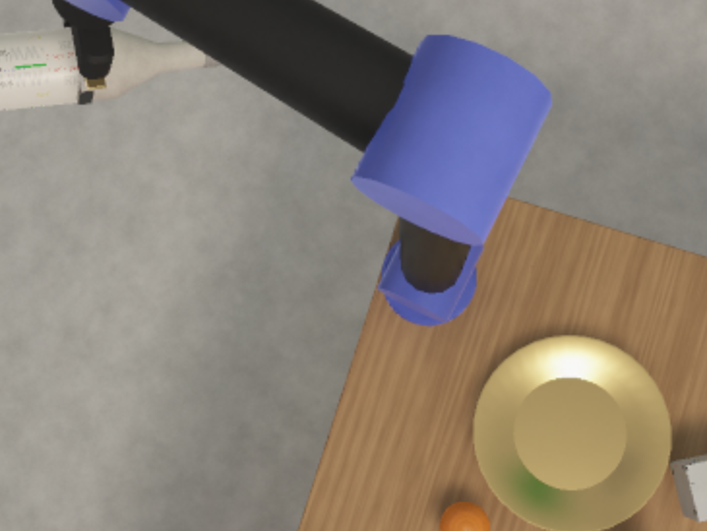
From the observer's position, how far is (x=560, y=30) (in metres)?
2.216

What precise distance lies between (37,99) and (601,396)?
2.574 ft

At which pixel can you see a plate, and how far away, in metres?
(572, 435), 1.394 metres

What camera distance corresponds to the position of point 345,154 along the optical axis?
2.202 m

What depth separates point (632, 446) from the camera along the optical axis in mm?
1386

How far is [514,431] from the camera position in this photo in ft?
4.585

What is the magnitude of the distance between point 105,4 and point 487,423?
77.5 centimetres

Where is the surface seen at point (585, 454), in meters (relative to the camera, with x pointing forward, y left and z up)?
(1.390, -0.298, -0.242)

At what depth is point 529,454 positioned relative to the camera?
4.569 feet

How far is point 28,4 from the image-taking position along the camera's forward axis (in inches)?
89.58

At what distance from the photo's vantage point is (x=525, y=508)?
1.372 meters

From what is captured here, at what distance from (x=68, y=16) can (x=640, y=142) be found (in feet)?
4.884

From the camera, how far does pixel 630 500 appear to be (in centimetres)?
136.8

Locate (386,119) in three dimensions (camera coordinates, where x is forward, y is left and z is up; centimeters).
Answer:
(67.9, -2.1, 9.2)
